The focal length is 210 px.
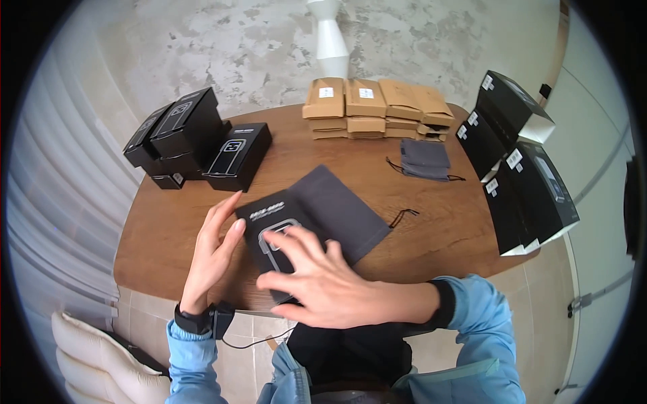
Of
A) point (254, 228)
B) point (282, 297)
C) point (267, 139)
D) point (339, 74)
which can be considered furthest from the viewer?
point (339, 74)

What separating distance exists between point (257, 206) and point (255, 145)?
0.196m

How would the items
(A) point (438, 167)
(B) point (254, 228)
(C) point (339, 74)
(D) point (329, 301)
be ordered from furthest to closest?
(C) point (339, 74)
(A) point (438, 167)
(B) point (254, 228)
(D) point (329, 301)

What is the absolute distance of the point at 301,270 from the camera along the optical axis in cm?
21.8

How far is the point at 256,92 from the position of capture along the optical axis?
4.368ft

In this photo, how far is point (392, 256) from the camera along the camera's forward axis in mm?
338

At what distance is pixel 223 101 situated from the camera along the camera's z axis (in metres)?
1.342

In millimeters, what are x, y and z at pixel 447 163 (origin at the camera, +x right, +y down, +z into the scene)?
(298, -108, 429)

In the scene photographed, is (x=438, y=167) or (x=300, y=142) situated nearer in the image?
(x=438, y=167)

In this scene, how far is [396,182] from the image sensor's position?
0.416m

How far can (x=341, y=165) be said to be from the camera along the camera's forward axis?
45.6 cm

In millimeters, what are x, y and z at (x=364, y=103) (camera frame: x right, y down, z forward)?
(87, -231, 408)

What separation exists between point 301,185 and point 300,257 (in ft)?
0.755

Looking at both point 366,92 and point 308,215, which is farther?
point 366,92

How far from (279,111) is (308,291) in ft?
1.952

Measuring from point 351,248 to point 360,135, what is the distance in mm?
301

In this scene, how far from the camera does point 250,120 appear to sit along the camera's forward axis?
0.597 meters

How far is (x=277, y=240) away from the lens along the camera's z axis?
23.4 cm

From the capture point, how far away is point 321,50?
2.922ft

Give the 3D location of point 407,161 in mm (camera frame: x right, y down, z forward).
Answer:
(189, -108, 440)

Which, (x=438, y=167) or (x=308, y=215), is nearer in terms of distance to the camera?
(x=308, y=215)

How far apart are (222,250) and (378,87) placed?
48.4 centimetres

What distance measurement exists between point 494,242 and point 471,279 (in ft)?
0.607
